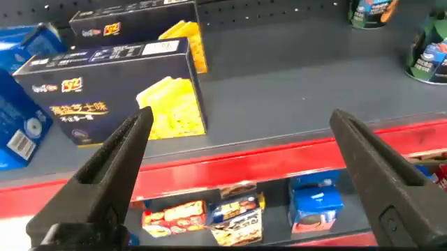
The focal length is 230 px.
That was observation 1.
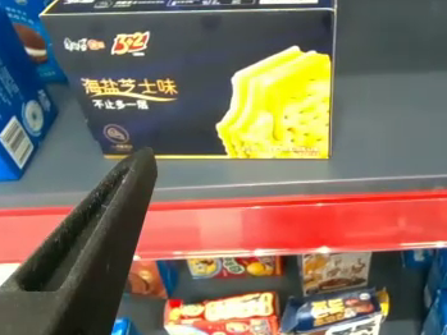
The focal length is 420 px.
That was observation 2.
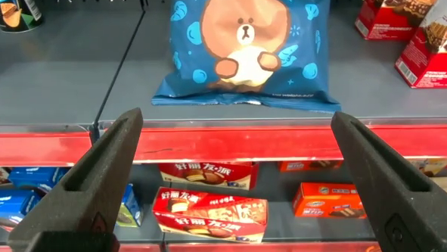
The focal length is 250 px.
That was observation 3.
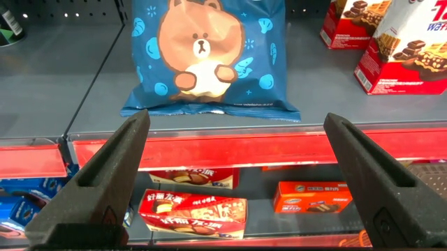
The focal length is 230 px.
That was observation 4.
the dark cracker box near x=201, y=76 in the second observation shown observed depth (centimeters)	24.9
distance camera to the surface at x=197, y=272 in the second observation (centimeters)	68.0
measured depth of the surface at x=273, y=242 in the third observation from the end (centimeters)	27.2
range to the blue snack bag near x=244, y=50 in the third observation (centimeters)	24.4
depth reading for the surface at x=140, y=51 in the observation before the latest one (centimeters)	36.2
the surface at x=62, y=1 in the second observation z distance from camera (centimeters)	24.9
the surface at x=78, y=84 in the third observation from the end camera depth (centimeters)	26.8
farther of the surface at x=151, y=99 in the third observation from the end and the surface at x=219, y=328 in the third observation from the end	surface at x=219, y=328 in the third observation from the end
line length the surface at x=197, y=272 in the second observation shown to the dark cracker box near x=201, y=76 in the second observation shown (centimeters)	48.5
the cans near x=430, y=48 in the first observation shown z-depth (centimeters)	26.9
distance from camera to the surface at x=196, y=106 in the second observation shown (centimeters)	26.5
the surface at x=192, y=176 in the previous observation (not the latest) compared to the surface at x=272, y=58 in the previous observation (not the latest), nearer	surface at x=272, y=58 in the previous observation (not the latest)
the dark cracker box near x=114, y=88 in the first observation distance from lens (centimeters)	21.5
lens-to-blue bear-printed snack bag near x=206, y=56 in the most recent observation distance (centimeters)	23.1
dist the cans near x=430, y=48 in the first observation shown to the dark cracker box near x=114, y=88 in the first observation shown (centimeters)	35.6
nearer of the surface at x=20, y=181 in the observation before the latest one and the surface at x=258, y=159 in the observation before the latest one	surface at x=258, y=159 in the observation before the latest one
